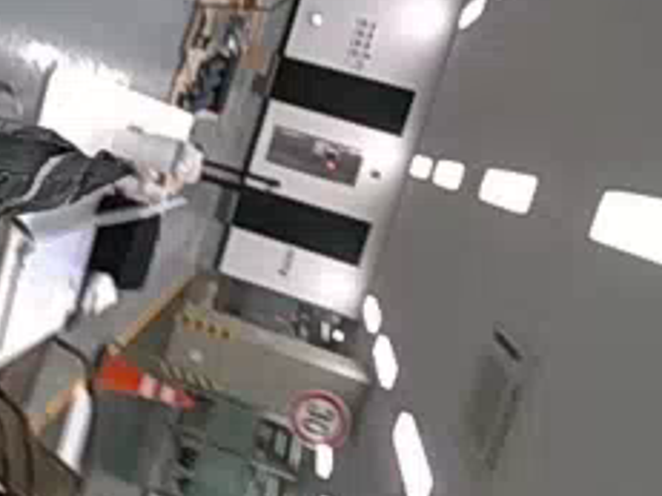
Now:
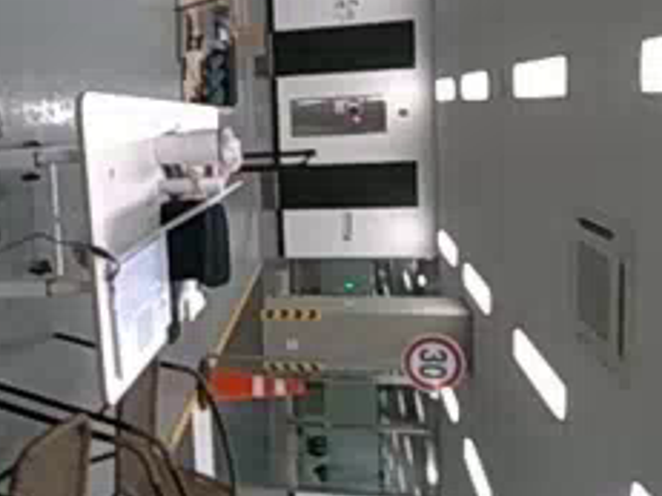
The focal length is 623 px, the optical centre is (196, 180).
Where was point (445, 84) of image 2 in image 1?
[422, 162]
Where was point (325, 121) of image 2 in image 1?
[301, 157]
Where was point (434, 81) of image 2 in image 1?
[413, 155]
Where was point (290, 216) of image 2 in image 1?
[237, 234]
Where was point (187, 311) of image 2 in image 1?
[94, 302]
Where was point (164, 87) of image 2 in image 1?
[158, 72]
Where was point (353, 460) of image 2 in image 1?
[217, 482]
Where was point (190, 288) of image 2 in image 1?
[103, 282]
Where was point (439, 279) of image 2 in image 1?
[354, 341]
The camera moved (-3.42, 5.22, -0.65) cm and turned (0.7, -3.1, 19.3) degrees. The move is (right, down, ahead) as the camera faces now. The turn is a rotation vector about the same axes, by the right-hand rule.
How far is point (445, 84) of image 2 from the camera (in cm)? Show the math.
Same point in image 1: (422, 162)
Lens distortion: small
Corrected for the turn = (422, 162) rotated by (-0.7, 3.1, -19.3) degrees = (442, 88)
Shift in y = 88 - 84 = 4 px, too small to triangulate
Estimated depth ~ 804.9 cm
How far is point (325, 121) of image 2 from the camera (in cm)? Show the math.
Same point in image 1: (301, 157)
Lens distortion: small
Corrected for the turn = (301, 157) rotated by (-0.7, 3.1, -19.3) degrees = (323, 125)
Shift in y = 125 - 121 = 4 px, too small to triangulate
Estimated depth ~ 871.2 cm
